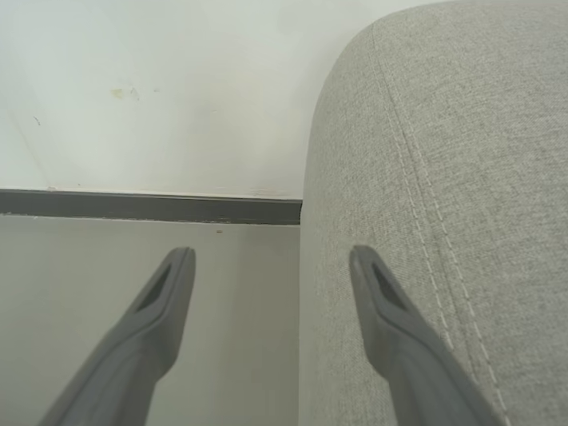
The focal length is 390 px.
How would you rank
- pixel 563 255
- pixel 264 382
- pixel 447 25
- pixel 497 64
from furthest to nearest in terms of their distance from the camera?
1. pixel 264 382
2. pixel 447 25
3. pixel 497 64
4. pixel 563 255

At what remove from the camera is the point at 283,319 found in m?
0.502

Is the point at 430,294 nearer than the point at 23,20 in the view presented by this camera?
Yes

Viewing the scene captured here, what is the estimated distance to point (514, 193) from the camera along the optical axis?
0.136 m

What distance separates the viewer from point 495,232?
12.8cm

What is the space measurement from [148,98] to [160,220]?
207 millimetres

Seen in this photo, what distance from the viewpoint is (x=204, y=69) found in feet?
1.546

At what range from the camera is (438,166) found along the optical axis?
0.535 feet

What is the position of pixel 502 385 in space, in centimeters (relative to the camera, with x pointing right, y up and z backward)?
(5.7, -4.4, -9.5)

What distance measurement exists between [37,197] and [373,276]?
673 millimetres

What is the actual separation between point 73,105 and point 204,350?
14.05 inches

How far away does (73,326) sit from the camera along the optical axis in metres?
0.490

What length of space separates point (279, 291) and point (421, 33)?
0.367 meters

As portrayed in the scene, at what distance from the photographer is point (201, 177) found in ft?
1.900

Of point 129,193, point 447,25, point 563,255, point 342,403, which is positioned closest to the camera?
point 563,255

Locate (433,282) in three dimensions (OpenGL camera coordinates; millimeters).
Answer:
(50, -23, -128)

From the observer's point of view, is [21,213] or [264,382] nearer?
[264,382]

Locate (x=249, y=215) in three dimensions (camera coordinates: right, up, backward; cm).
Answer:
(-5.4, -0.3, -61.4)

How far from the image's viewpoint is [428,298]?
12.5cm

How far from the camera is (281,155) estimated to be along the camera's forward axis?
0.542m

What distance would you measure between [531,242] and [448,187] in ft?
0.130

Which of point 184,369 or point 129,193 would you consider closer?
point 184,369

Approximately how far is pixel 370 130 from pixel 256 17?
0.904ft
